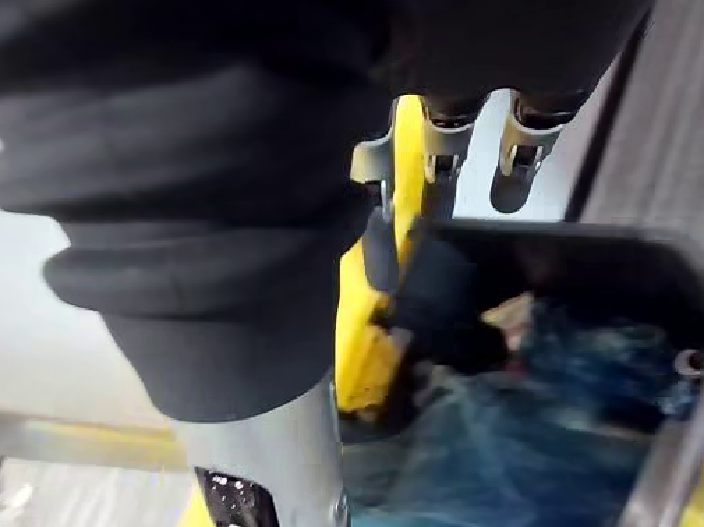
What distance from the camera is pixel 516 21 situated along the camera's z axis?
6.1 centimetres

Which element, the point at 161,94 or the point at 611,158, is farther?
the point at 611,158

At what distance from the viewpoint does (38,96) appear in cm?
4.6

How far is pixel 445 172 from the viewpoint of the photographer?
6.11 inches

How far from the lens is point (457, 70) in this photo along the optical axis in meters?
0.07

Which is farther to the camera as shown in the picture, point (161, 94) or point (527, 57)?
point (527, 57)

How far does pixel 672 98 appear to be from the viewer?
2.232ft

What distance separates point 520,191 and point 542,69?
96 millimetres

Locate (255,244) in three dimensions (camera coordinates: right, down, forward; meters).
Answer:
(-0.011, -0.002, 0.052)

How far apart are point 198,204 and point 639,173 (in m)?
0.80

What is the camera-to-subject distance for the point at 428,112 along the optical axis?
135 mm

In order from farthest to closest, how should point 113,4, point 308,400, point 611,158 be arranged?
point 611,158 → point 308,400 → point 113,4

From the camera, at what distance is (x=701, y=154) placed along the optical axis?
611 mm

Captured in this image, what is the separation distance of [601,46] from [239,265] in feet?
0.23

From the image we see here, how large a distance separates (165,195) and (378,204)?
89mm

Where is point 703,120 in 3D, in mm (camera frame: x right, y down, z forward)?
(543, -221, 630)

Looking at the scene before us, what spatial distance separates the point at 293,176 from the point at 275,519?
5.3 cm

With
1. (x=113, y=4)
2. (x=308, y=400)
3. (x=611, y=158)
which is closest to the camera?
(x=113, y=4)

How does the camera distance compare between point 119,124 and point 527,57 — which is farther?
point 527,57

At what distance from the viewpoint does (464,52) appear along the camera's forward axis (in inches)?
2.60

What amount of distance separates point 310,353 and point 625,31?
78 millimetres

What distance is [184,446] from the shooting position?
6.3cm

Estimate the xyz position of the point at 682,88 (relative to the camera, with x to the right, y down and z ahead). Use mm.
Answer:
(541, -286, 675)
